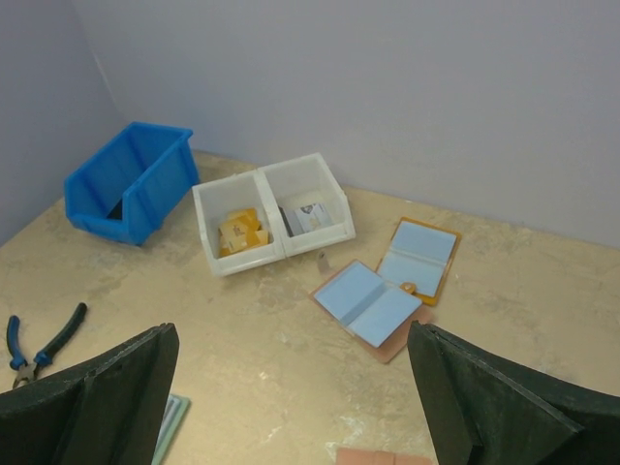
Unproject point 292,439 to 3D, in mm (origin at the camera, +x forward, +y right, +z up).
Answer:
(512, -22, -254)

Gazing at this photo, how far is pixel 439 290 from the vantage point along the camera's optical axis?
641 mm

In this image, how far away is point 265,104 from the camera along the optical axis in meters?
0.799

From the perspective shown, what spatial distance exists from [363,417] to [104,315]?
0.439 metres

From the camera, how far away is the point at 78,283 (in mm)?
724

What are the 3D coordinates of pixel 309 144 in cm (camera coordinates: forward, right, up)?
(81.5, -0.2, 16.9)

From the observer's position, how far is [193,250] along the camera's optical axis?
2.469 feet

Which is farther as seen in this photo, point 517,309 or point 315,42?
point 315,42

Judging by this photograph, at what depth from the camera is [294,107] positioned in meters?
0.775

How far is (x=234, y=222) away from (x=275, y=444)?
398 millimetres

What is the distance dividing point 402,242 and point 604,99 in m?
0.333

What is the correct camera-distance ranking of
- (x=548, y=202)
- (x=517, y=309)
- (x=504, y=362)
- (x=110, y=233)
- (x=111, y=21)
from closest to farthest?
(x=504, y=362) < (x=517, y=309) < (x=548, y=202) < (x=110, y=233) < (x=111, y=21)

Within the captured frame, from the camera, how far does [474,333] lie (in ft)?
1.926

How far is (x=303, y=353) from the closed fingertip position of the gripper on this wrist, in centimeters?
46.5

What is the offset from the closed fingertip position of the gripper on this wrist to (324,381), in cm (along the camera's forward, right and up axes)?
(41.4, 2.5, -16.1)

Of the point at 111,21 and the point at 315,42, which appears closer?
the point at 315,42

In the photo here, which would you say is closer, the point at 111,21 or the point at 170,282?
the point at 170,282

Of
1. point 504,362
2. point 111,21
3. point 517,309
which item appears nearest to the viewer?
point 504,362

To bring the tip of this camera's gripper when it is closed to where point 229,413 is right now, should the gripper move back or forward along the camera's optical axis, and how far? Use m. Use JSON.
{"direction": "forward", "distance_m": 0.396}

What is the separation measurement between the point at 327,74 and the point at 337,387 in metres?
0.489

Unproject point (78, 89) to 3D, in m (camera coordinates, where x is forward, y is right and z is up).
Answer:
(0.912, -0.511, 0.316)

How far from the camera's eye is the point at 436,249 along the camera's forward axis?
690mm

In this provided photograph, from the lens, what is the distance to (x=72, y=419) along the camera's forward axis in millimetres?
76

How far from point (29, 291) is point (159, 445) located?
0.405 meters

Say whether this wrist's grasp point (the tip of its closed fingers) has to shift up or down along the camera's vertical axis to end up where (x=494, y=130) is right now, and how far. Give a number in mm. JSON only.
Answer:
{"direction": "up", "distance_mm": 190}

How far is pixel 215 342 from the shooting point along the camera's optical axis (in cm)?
61.7

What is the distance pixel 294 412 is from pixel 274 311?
16.0cm
